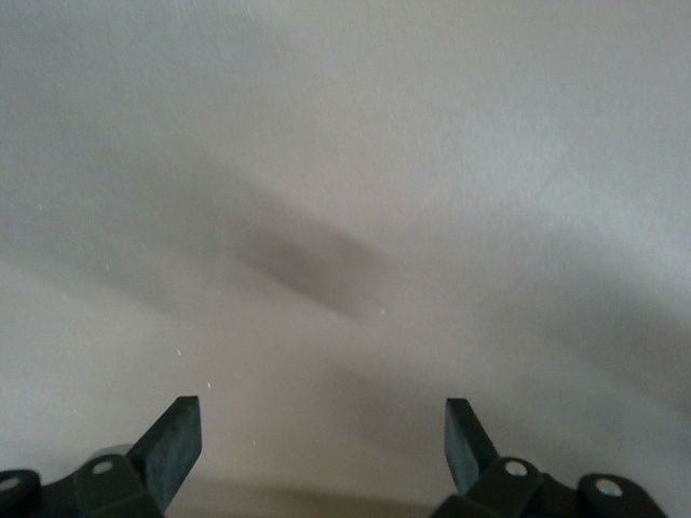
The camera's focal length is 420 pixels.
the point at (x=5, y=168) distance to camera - 0.20 m
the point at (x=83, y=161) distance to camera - 0.20 m
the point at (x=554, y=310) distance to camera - 0.22 m
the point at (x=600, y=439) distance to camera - 0.25 m
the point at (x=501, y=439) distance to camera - 0.25 m
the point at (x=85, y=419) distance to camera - 0.25 m
